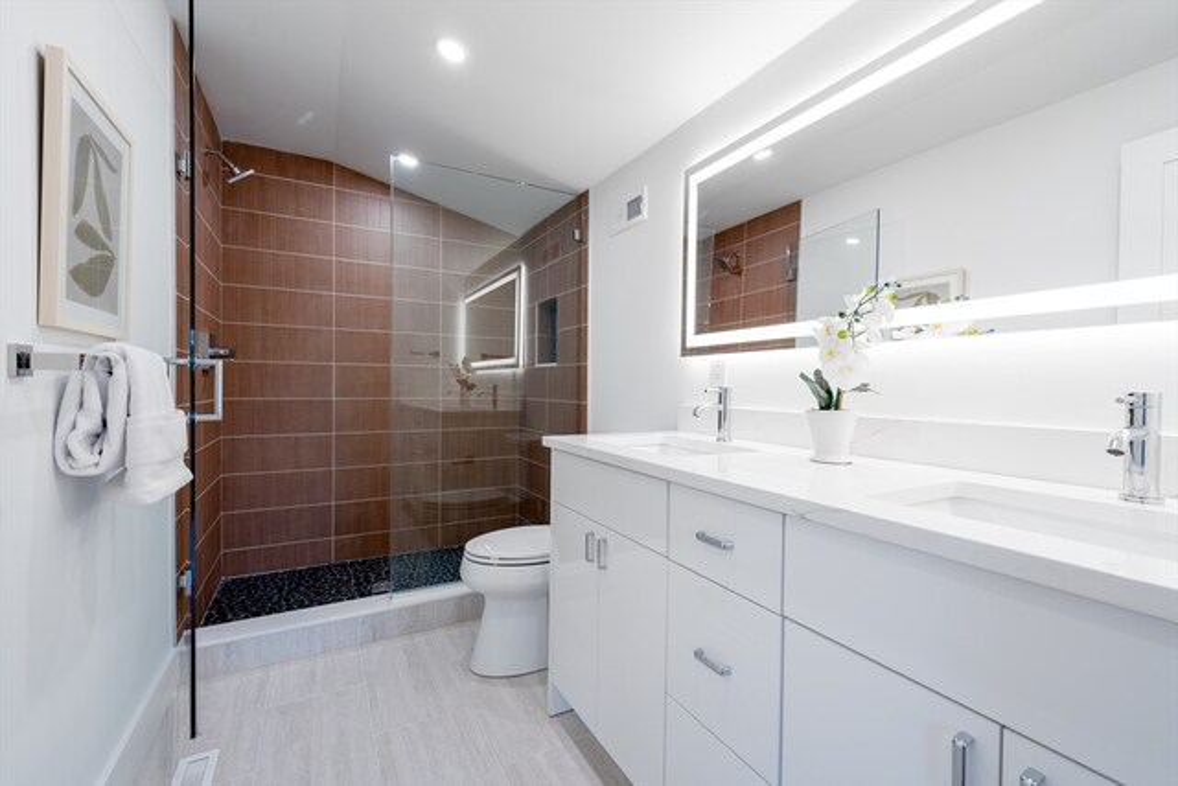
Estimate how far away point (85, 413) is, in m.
1.067
